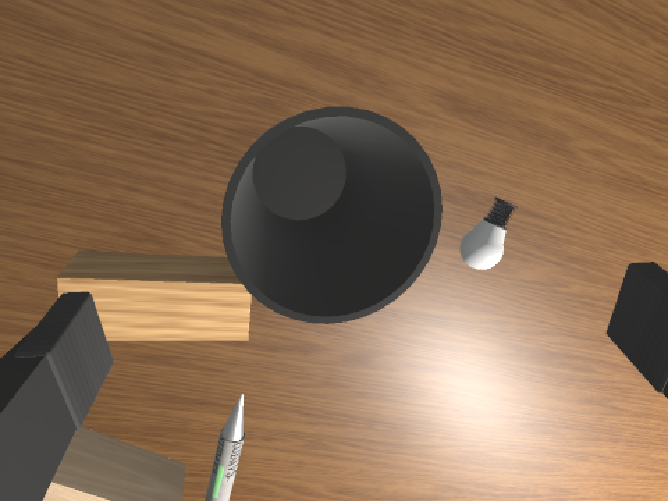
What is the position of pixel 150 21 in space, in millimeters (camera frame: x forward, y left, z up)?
(205, 80, 100)

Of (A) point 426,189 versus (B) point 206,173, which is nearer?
(A) point 426,189

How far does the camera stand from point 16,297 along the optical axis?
9.19 inches

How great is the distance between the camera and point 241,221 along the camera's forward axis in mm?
179

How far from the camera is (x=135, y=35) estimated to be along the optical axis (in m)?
0.21

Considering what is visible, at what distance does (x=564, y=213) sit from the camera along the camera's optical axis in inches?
11.24

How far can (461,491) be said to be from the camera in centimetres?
35.1

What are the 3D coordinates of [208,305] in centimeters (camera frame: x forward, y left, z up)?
(22.1, 5.9, -2.6)

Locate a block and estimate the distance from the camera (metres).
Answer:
[160, 295], 0.214 metres

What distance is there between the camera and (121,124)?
21.7cm

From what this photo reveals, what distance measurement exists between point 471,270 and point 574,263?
0.234 ft

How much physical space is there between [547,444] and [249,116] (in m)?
0.32

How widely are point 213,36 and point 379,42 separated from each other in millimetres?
78

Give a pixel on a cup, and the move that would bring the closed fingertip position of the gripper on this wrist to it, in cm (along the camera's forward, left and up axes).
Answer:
(331,215), offset (14.1, 0.8, 3.2)

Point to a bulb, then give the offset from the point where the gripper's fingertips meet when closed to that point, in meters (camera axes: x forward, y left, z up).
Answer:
[487, 238], offset (0.156, -0.077, 0.020)

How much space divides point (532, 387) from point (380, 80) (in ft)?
0.77

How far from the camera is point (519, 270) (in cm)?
29.3

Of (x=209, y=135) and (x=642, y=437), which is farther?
(x=642, y=437)

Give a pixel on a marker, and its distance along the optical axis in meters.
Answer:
(227, 455), 0.276 meters

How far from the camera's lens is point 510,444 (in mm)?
344

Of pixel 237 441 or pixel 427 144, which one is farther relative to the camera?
pixel 237 441
